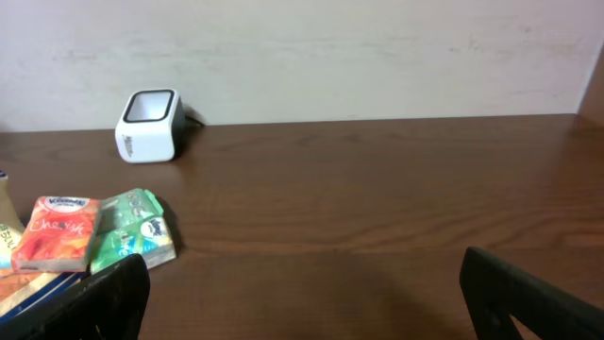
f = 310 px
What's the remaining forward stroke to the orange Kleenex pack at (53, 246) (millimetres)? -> 135 mm.
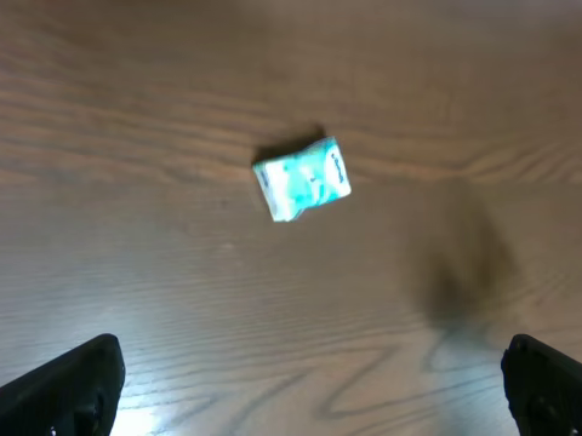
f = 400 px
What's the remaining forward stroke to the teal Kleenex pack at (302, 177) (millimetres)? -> 231 mm.
